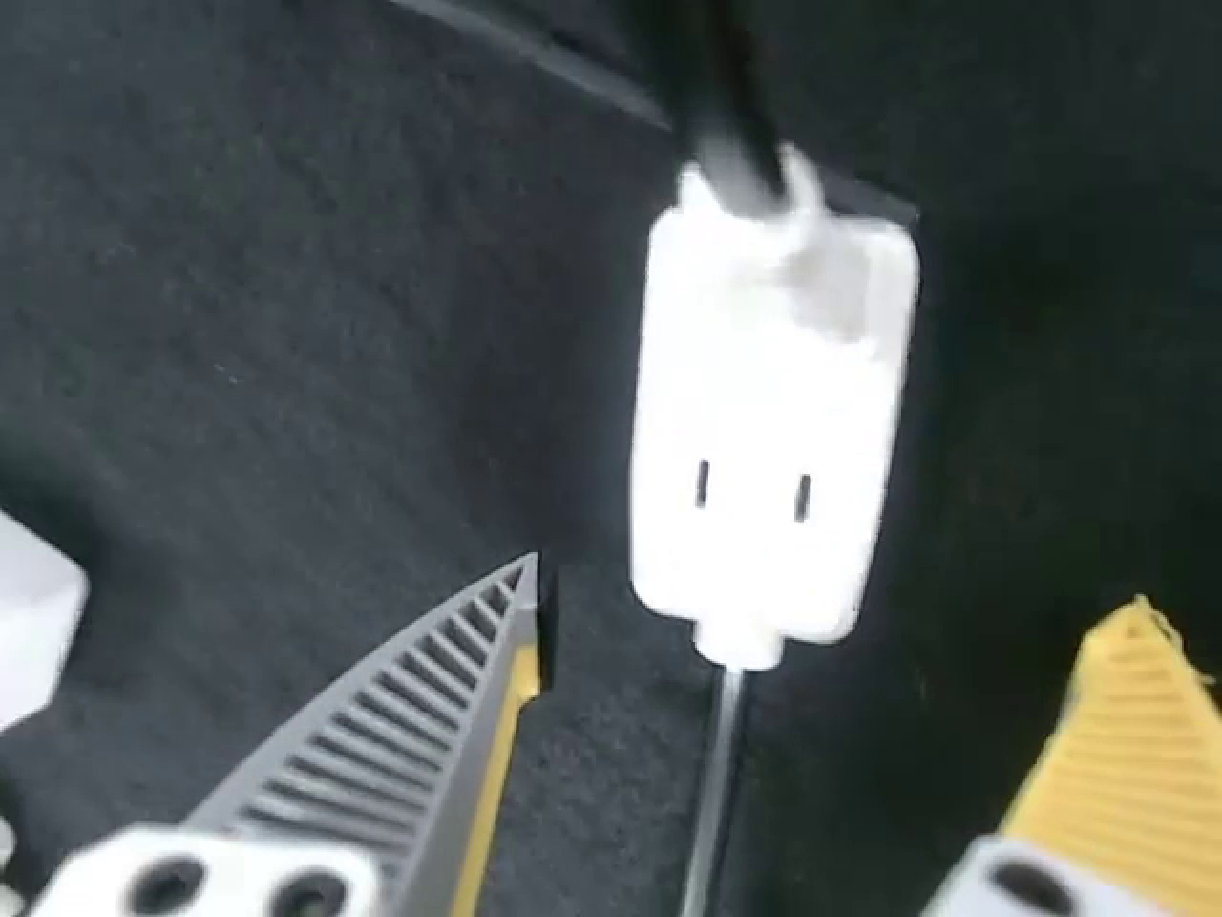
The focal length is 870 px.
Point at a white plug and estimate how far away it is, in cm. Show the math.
Position in the image: (774, 325)
Opposite edges: (639, 396), (893, 422)
Apparent span = √((893 − 639)² + (422 − 396)²) = 255 px
True span ≈ 3.1 cm
Depth = focal length × true span / apparent span = 870 × 3.1 / 255 = 10.6 cm
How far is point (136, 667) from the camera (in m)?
0.147
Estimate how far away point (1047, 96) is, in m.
0.111
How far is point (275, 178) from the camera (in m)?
0.129
